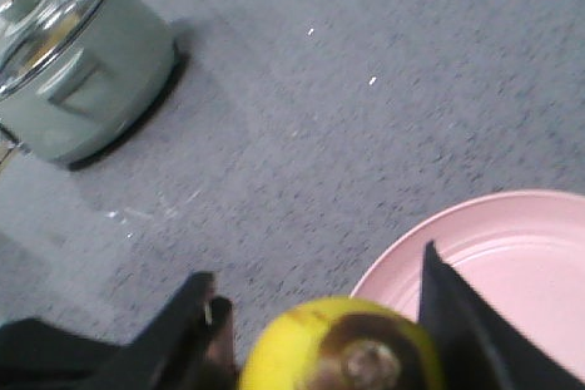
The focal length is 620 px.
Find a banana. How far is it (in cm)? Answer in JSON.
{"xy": [341, 379], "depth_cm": 7.7}
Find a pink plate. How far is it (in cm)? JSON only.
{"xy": [555, 261], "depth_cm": 33.7}
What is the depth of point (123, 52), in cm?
75.2
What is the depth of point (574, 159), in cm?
38.2
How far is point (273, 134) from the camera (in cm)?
60.2
